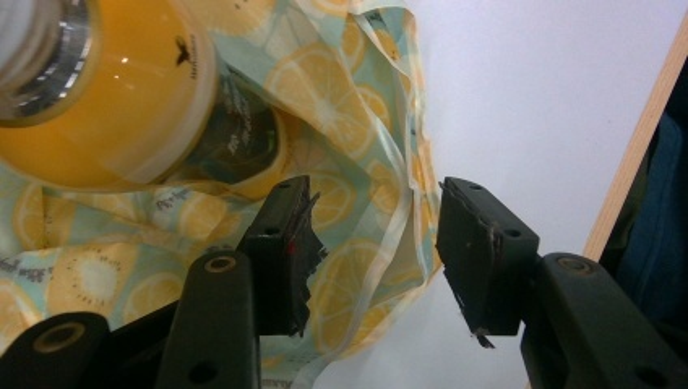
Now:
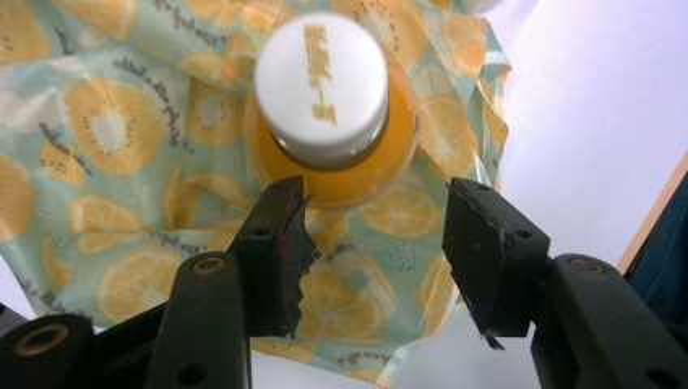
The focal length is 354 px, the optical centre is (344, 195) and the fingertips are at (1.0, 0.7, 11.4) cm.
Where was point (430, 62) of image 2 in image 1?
[287, 7]
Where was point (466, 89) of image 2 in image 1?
[333, 33]
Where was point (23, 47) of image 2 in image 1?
out of view
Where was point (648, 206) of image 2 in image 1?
[613, 170]
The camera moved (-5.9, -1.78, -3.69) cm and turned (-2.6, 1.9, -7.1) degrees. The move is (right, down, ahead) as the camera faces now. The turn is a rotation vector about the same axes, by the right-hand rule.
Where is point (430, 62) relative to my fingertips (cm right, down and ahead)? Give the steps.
Same point in image 1: (287, 7)
Lens distortion: small
Without the rotation = (287, 7) rotated by (2.6, -1.9, 7.1) degrees = (299, -22)
Shift in x = 299 - 430 = -131 px
Pixels from centre = 299 - 344 = -45 px
Depth = (focal length × move right - pixels from centre × move ahead) / shift = (354 × (-5.9) - (-45) × (-3.69)) / (-131) = (-2088.6 - 166.05) / (-131) = -2254.65 / (-131) = 17.2 cm
Right of the camera = (x - centre x) × depth / focal length = (430 - 344) × 17.2 / 354 = 4.2 cm
Down from the camera = (y - centre y) × depth / focal length = (62 - 195) × 17.2 / 354 = -6.5 cm
Offset = (right, down, depth) - fingertips = (4.2, -6.5, 17.2) - (1.0, 0.7, 11.4) = (3.2, -7.2, 5.8) cm
Would closing now pinch that exact spot? no
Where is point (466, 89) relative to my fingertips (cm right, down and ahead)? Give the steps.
Same point in image 1: (333, 33)
Lens distortion: small
Without the rotation = (333, 33) rotated by (2.6, -1.9, 7.1) degrees = (342, 12)
Shift in x = 342 - 466 = -124 px
Pixels from centre = 342 - 344 = -2 px
Depth = (focal length × move right - pixels from centre × move ahead) / shift = (354 × (-5.9) - (-2) × (-3.69)) / (-124) = (-2088.6 - 7.38) / (-124) = -2095.98 / (-124) = 16.9 cm
Right of the camera = (x - centre x) × depth / focal length = (466 - 344) × 16.9 / 354 = 5.8 cm
Down from the camera = (y - centre y) × depth / focal length = (89 - 195) × 16.9 / 354 = -5.1 cm
Offset = (right, down, depth) - fingertips = (5.8, -5.1, 16.9) - (1.0, 0.7, 11.4) = (4.8, -5.8, 5.5) cm
Would closing now pinch that exact spot? no
